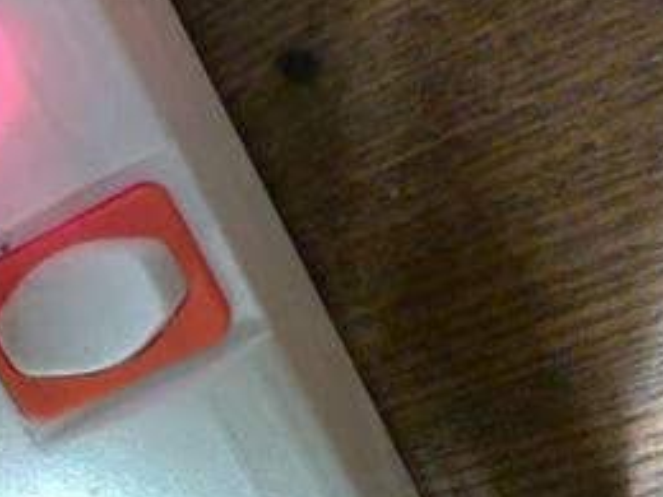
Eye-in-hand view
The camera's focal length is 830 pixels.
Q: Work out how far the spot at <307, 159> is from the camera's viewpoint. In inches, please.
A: 3.4 inches
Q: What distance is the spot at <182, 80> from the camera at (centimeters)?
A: 7.4 centimeters
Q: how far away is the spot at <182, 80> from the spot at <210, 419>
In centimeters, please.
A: 3.1 centimeters
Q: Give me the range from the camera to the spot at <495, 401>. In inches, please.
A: 3.7 inches
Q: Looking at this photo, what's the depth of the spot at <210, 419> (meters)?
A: 0.076 meters
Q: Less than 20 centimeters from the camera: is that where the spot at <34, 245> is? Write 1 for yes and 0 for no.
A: 1
